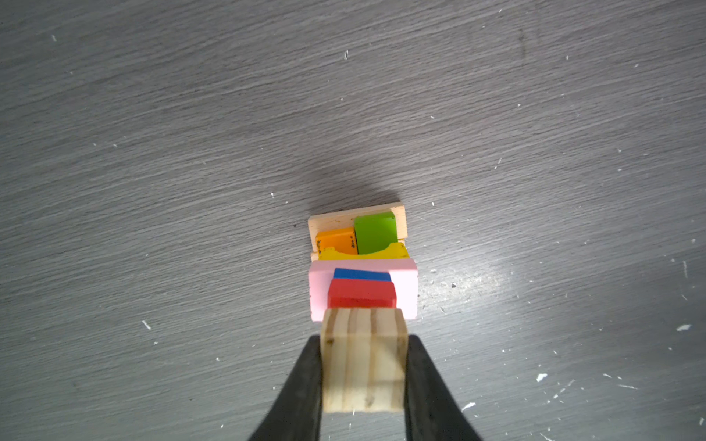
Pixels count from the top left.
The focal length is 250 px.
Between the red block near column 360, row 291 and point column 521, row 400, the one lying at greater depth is point column 521, row 400.
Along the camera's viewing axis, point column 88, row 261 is 21 centimeters out.
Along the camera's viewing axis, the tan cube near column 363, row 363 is 8 centimeters out.
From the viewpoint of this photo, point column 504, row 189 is 20 centimeters away.
